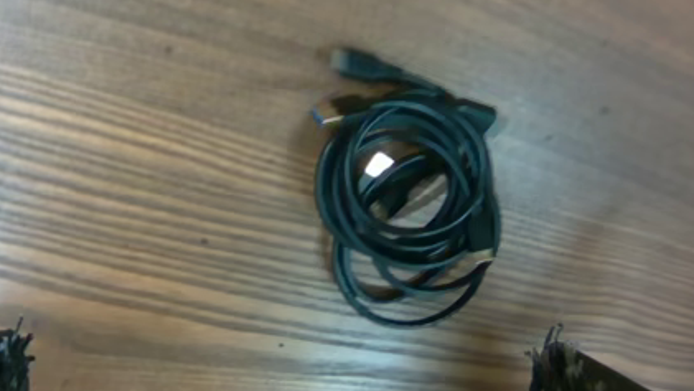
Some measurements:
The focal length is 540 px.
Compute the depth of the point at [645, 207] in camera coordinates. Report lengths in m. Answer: 0.423 m
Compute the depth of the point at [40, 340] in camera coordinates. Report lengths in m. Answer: 0.286 m
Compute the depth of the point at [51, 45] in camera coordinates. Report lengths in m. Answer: 0.242 m
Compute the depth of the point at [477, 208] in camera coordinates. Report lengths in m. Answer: 0.323 m
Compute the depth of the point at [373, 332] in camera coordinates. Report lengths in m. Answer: 0.368 m
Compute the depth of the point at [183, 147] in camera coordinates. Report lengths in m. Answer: 0.282 m
